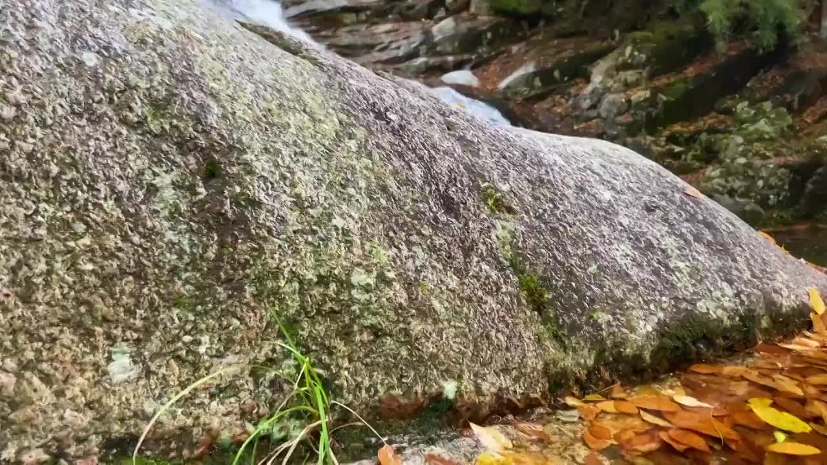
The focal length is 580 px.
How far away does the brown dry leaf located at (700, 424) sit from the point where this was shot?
69cm from the camera.
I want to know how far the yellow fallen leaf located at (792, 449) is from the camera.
Around 65cm.
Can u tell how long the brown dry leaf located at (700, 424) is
Around 9cm long.
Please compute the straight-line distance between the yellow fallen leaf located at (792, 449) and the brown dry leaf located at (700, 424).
Just about 9cm.
